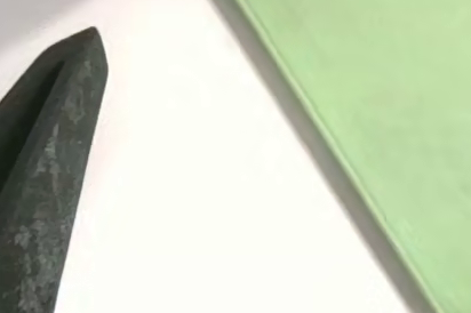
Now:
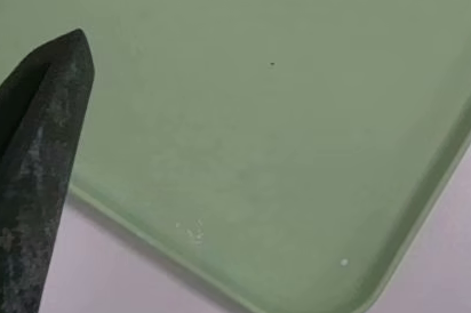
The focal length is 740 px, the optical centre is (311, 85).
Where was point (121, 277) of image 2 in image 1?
[328, 230]
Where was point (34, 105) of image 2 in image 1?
on the gripper
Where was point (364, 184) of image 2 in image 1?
out of view
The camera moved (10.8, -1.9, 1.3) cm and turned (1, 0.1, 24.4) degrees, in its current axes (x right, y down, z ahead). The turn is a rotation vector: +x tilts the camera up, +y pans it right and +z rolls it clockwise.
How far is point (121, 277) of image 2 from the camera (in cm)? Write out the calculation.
Match in image 1: (328, 230)
Lens distortion: small
With the camera's turn undone = (328, 230) rotated by (-1, -0.1, -24.4) degrees = (388, 223)
Disparity in x = 388 - 121 = 267 px
Pixels from centre = 388 - 311 = 77 px
Depth = (focal length · move right - pixels from centre · move ahead) / disparity = (740 · 10.8 - 77 · 1.3) / 267 = (7992 - 100.1) / 267 = 7891.9 / 267 = 29.6 cm
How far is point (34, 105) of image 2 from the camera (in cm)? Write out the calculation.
Match in image 1: it moves with the camera, so can't triangulate
Estimated depth ≈ 10.0 cm
